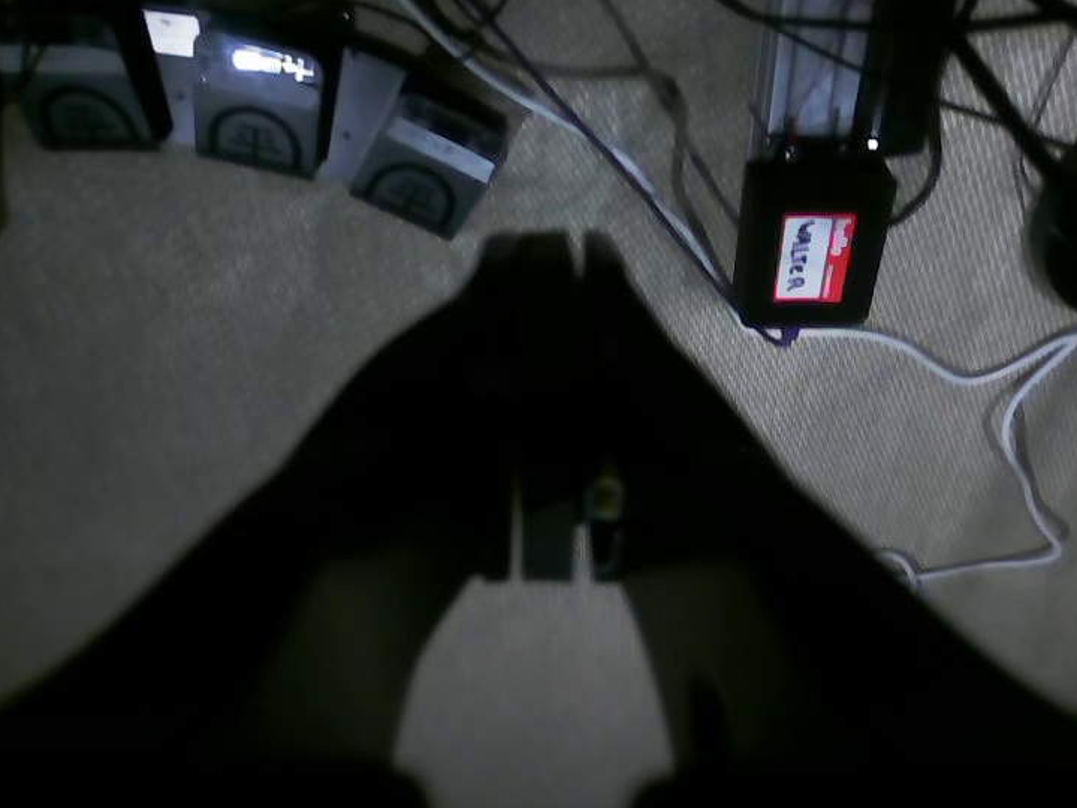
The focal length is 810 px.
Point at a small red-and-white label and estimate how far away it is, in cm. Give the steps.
Location: (817, 234)
Endpoints: (808, 301), (820, 215)
Span in pixels = √((820 - 808)² + (301 - 215)²) = 87 px
Actual span ≈ 6.8 cm
Distance = focal length · actual span / span in pixels = 810 · 6.8 / 87 = 63.3 cm
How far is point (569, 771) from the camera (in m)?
1.058
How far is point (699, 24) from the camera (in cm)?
58.8
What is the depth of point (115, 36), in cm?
56.3
